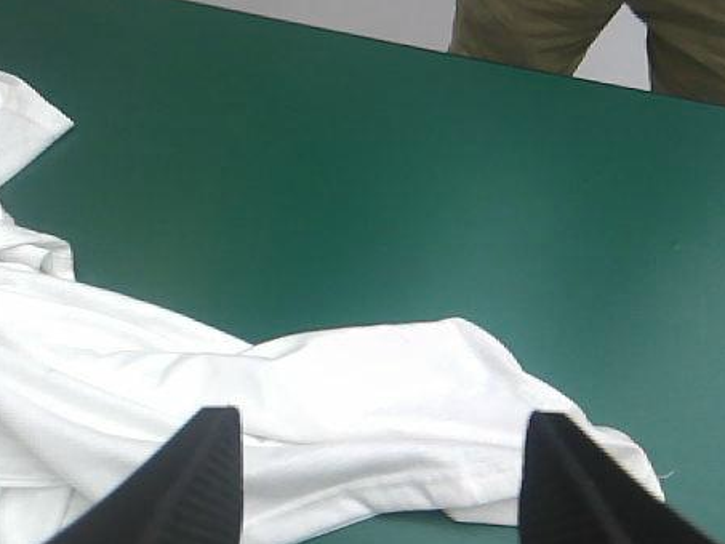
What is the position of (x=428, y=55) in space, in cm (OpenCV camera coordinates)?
(5.5, -18.2, 66.0)

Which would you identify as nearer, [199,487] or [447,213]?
[199,487]

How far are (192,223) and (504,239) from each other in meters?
0.23

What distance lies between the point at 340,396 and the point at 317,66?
0.31 meters

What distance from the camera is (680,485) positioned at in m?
0.44

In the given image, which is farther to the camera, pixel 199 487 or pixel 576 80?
pixel 576 80

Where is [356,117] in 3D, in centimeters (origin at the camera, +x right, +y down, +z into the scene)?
(-0.5, -12.3, 62.6)

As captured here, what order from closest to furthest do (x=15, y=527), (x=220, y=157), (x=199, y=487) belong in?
(x=199, y=487) < (x=15, y=527) < (x=220, y=157)

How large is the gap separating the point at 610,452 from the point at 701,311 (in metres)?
0.12

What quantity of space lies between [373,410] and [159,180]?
0.853 ft

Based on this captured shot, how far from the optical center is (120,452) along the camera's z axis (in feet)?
1.52

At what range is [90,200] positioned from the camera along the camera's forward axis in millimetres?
600

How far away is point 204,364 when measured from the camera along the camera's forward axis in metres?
0.49

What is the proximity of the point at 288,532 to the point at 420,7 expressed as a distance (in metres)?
1.83

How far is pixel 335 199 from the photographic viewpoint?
0.58m

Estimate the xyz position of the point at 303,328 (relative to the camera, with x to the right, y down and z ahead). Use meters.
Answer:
(-0.039, 0.037, 0.518)

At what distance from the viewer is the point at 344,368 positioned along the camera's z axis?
486mm

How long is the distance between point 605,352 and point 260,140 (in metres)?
0.31

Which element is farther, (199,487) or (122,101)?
(122,101)

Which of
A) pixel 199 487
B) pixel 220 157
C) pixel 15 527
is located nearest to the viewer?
pixel 199 487

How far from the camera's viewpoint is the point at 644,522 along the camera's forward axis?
8.7 centimetres

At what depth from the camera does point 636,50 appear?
1814mm

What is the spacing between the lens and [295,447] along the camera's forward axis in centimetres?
45.8
